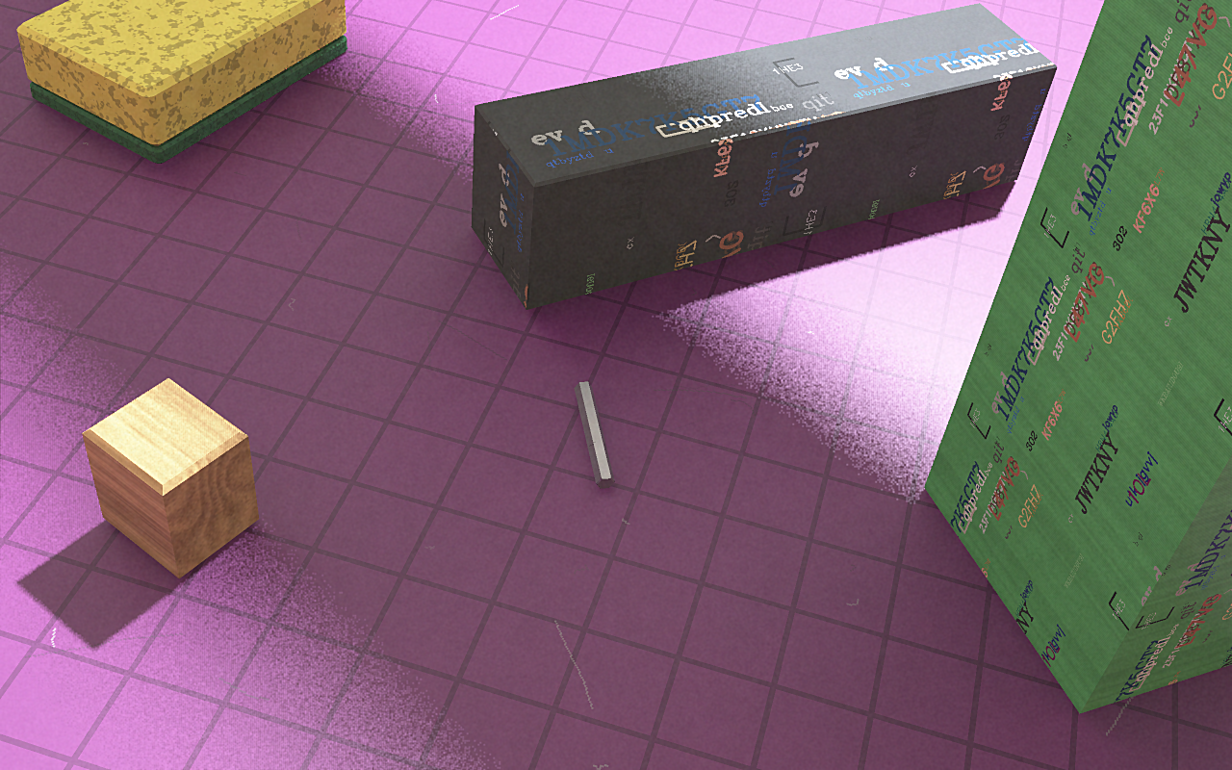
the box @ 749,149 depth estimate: 16.1 in
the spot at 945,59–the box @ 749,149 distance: 3.2 in
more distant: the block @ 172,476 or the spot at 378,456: The spot at 378,456
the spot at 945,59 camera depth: 17.5 in
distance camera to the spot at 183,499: 12.5 in
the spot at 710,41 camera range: 20.7 in
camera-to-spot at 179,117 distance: 17.4 in
